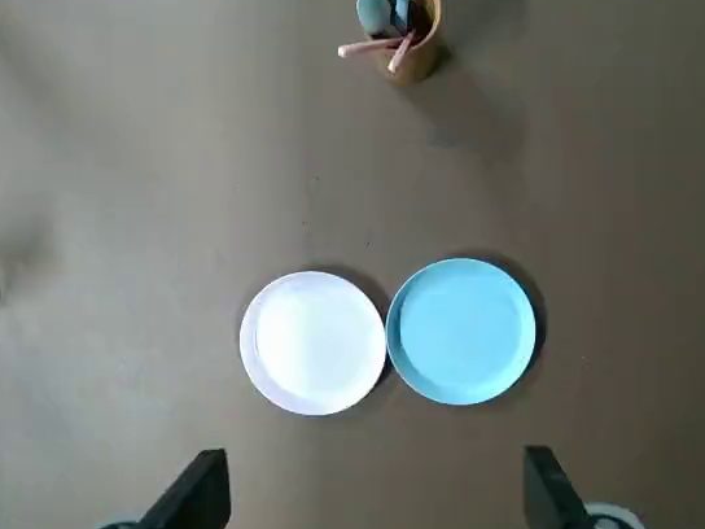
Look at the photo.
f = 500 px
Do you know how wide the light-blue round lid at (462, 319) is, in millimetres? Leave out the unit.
183
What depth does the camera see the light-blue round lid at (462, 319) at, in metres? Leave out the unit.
0.629
